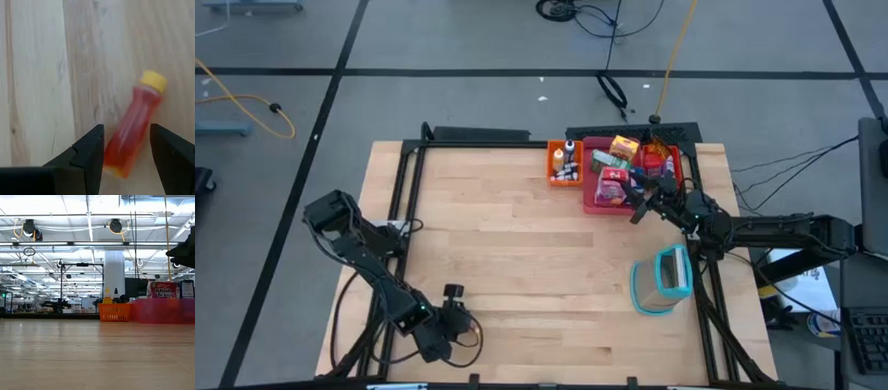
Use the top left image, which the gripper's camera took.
Q: Break down the path from the hand to the small orange-red bottle seen at [136, 117] into its three gripper-frame parts. Report lengths in inches. Digits only. Positive means left and up and forward.
A: -0.3, 0.3, 0.1
